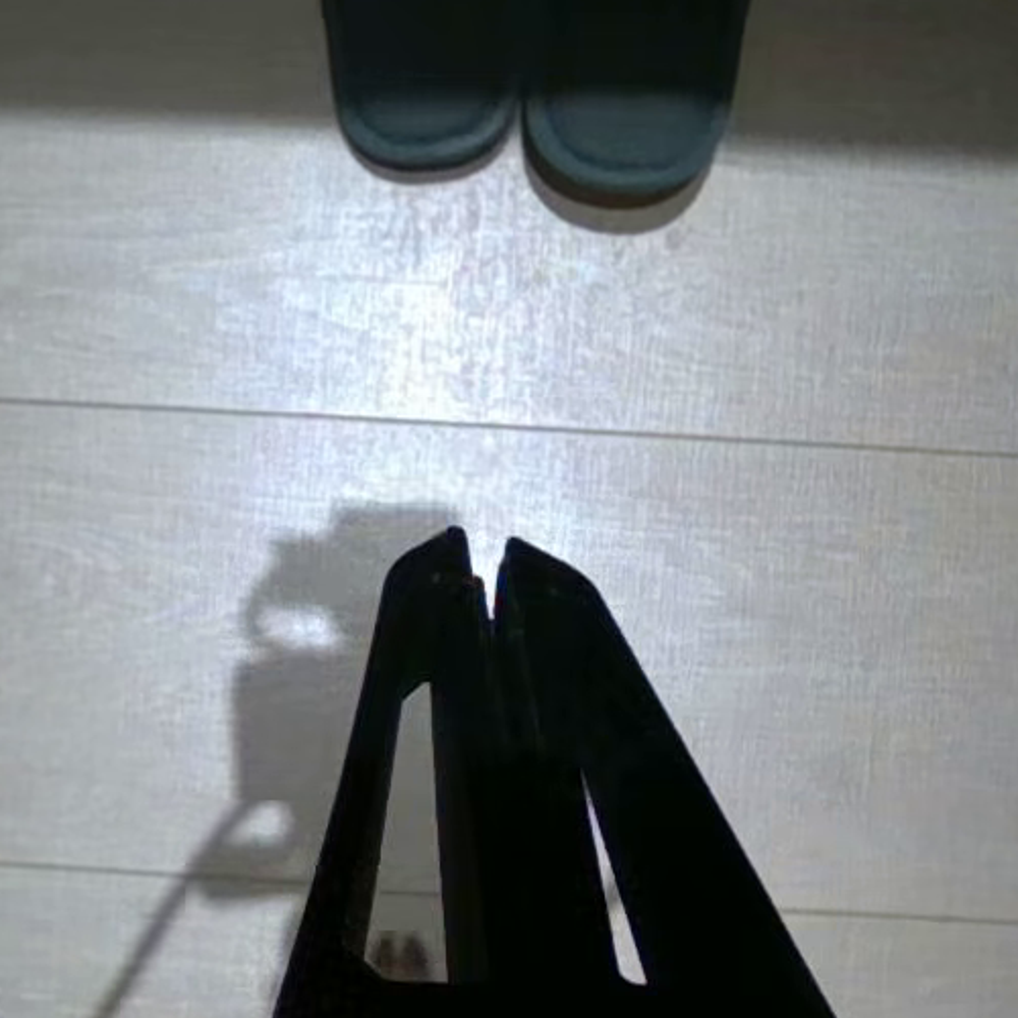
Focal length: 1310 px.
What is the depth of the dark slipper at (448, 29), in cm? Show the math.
Actual size: about 7.7 cm
Edge pixels: (326, 29), (516, 29)
Size in the image = 516 - 326 = 190 px
Depth = focal length * actual size / size in the image = 1310 * 7.7 / 190 = 53.1 cm
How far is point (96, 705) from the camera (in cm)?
55.5
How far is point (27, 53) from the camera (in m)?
0.55
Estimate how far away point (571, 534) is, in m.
0.55
